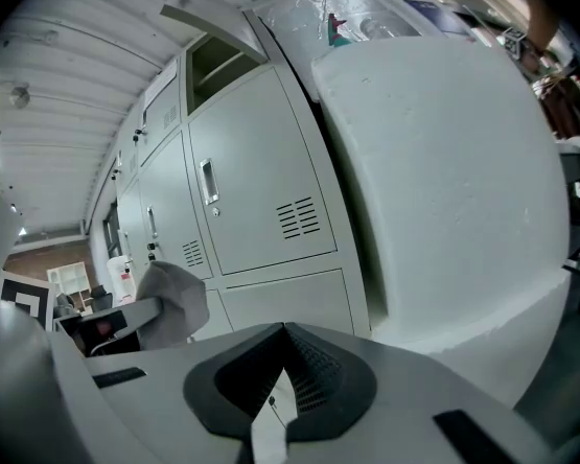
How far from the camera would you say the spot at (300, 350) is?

About 8.1 centimetres

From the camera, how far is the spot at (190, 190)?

About 35.3 centimetres

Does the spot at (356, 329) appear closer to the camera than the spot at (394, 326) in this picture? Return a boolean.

False

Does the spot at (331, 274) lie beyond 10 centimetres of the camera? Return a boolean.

True

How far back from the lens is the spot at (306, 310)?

About 27.5 centimetres

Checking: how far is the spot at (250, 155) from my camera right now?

About 29.6 centimetres

